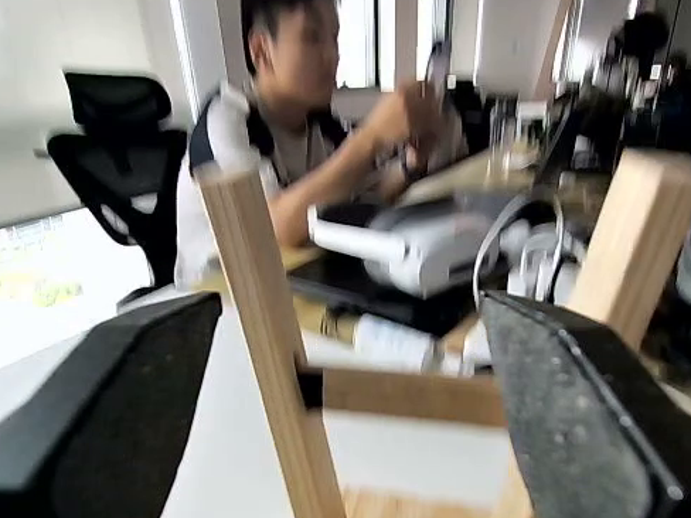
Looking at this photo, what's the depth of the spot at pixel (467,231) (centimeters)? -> 53.9 centimeters
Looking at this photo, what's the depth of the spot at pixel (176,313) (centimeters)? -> 8.2 centimeters
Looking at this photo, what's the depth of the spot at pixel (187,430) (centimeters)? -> 8.5 centimeters
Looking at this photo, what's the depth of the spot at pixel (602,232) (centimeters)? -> 13.9 centimeters
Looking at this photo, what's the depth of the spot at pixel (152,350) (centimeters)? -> 7.1 centimeters
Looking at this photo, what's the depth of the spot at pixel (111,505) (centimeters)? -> 6.1 centimeters
